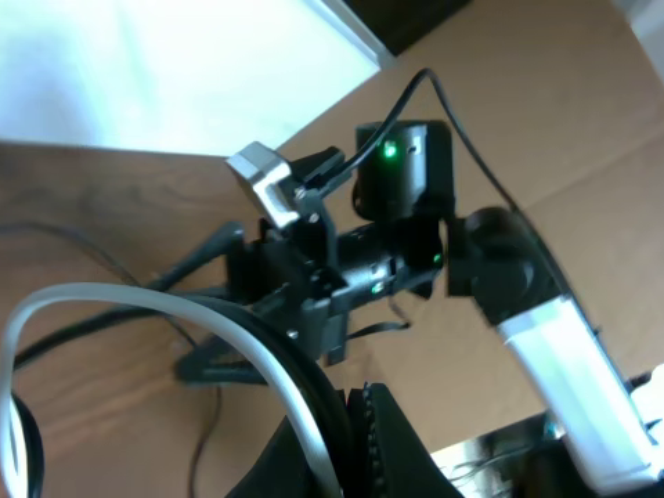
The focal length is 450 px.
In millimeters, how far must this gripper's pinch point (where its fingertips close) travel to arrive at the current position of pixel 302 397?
19

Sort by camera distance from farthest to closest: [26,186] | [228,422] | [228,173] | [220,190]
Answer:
[228,173], [220,190], [228,422], [26,186]

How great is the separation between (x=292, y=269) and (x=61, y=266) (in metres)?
0.379

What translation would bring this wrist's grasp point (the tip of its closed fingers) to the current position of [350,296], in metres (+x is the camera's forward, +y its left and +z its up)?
(0.207, -0.011, 0.002)

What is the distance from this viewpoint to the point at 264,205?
0.250 meters

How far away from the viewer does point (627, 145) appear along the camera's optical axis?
817 millimetres

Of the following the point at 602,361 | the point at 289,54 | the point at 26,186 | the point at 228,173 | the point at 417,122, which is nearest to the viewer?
the point at 417,122

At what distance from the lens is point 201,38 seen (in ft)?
1.821

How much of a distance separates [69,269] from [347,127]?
0.665 metres

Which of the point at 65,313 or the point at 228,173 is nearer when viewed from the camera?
the point at 65,313

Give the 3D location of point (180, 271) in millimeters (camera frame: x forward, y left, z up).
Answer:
(302, 101, -15)

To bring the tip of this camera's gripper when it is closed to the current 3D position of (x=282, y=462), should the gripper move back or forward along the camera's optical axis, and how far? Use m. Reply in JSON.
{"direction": "back", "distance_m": 0.032}

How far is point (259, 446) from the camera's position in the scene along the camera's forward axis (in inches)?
25.00

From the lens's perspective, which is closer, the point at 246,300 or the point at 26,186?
the point at 246,300

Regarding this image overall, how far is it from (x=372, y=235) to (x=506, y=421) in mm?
842

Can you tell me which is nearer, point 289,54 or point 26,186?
point 26,186

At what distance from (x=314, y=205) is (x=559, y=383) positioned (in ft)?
0.765

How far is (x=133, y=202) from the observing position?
672 mm

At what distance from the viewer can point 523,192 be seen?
90.2 cm

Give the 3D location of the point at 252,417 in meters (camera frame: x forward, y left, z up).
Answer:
(0.653, 0.115, -0.244)

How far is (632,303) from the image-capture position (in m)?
0.855

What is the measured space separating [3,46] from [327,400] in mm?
498

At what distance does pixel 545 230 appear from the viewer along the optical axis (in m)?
0.897

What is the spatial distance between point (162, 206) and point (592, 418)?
2.090ft

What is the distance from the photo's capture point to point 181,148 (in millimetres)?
823

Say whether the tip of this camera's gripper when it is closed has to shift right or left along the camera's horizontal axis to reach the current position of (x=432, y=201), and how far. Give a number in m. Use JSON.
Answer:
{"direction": "right", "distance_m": 0.069}

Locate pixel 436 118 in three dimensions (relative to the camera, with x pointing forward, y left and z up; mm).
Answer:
(938, -220, 275)
